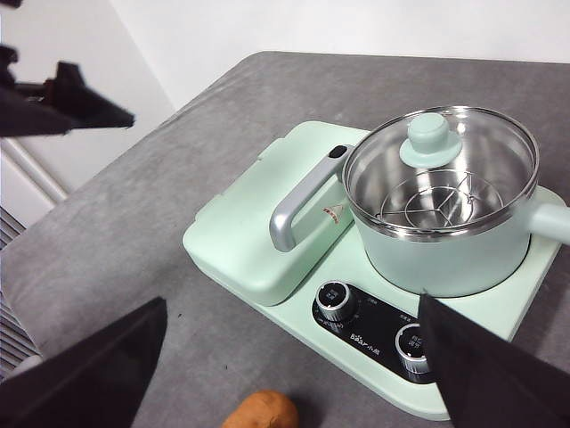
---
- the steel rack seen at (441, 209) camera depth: 37.7 cm
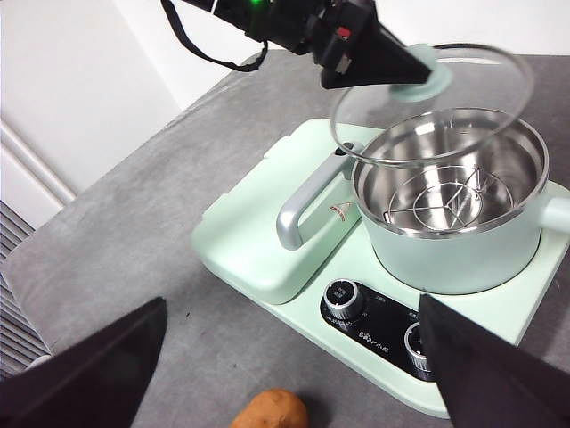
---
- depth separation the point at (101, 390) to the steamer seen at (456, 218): 28.0 cm
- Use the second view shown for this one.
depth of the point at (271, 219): 46.2 cm
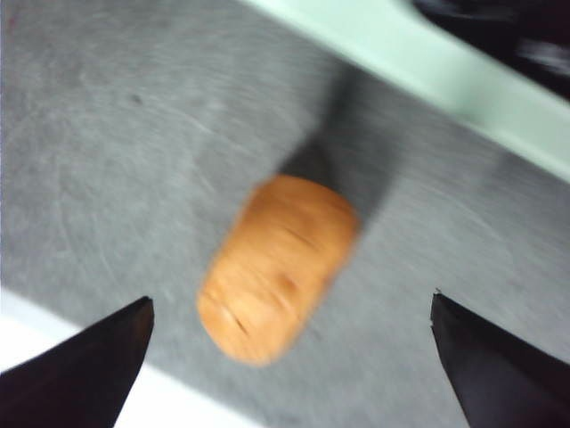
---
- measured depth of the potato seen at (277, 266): 15.4 cm
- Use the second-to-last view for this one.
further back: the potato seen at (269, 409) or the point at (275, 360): The point at (275, 360)
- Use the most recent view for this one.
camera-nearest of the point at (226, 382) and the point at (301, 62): The point at (301, 62)
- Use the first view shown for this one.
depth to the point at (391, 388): 32.1 cm
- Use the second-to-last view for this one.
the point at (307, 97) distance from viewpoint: 83.0 cm
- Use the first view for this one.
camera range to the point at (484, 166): 35.5 cm
